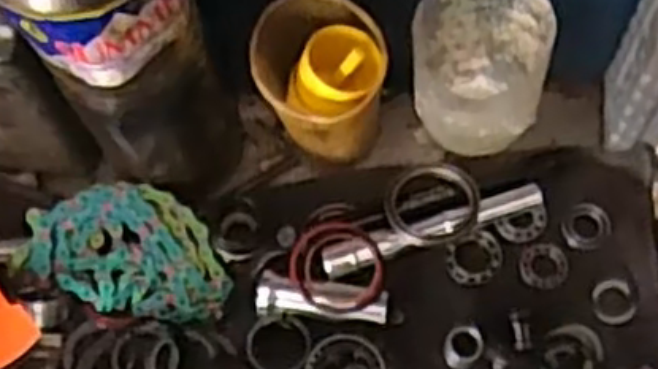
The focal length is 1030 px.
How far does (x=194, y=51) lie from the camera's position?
48.6 cm

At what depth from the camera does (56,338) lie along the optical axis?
0.56m

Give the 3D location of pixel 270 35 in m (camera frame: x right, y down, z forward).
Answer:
(-0.032, -0.081, 0.560)

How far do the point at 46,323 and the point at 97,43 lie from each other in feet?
0.68

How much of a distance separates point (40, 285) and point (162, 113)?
12.7cm

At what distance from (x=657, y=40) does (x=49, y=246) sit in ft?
1.09

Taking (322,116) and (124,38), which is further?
(322,116)

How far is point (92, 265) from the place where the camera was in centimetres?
56.4

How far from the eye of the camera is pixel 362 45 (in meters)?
0.52

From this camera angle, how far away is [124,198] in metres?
0.56

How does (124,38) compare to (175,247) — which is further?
(175,247)

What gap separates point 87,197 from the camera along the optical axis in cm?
55.5

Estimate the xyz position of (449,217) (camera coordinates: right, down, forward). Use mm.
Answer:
(66, 18, 562)

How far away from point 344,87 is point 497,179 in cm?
10.9

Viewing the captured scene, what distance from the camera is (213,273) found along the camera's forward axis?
0.56 metres

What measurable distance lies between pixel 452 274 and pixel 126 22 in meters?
0.24

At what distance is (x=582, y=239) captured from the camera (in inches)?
22.53

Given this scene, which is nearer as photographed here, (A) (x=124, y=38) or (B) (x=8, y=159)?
(A) (x=124, y=38)

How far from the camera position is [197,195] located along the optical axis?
0.59 m

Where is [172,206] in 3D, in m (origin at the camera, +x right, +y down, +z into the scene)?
(-0.086, 0.012, 0.562)

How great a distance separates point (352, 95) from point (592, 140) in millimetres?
167
